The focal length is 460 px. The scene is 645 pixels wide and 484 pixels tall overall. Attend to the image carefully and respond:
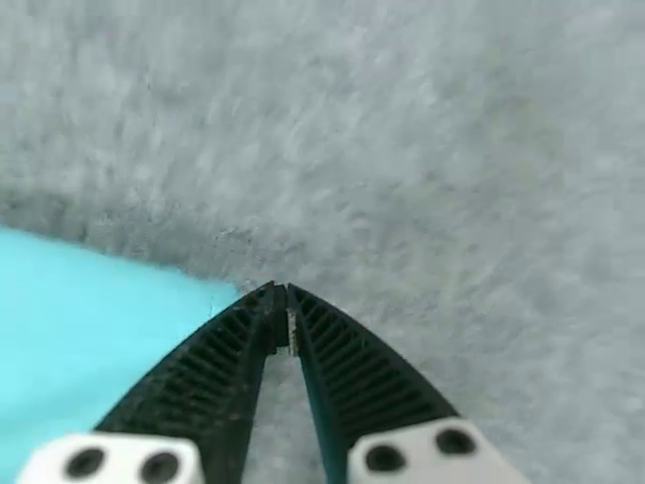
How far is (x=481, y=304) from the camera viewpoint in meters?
0.196

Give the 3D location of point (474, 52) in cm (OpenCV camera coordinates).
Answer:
(6.5, -7.6, 19.0)

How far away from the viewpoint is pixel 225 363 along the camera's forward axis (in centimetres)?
9.9

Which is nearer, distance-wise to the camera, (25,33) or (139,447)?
(139,447)

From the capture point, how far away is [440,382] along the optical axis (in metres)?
0.193

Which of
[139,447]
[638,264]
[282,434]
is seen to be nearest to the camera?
[139,447]

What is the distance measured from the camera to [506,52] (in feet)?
0.634

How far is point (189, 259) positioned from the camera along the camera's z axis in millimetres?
170

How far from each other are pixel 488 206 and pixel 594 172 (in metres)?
0.054

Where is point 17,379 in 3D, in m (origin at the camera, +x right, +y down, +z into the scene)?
(-0.097, 0.047, 0.149)

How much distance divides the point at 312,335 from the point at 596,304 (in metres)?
0.161

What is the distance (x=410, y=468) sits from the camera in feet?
0.237

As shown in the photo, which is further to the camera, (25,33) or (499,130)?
(499,130)

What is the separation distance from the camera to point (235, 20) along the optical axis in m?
0.168

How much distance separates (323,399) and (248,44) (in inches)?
5.20

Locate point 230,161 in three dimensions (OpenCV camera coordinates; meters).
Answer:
(-0.032, -0.028, 0.170)

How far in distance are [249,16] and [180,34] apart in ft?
0.085

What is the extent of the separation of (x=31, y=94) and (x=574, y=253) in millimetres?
224

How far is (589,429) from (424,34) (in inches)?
7.48

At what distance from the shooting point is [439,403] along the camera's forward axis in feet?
0.285

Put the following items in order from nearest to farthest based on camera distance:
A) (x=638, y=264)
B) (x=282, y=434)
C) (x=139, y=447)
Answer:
(x=139, y=447), (x=282, y=434), (x=638, y=264)

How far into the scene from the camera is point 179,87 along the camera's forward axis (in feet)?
0.541
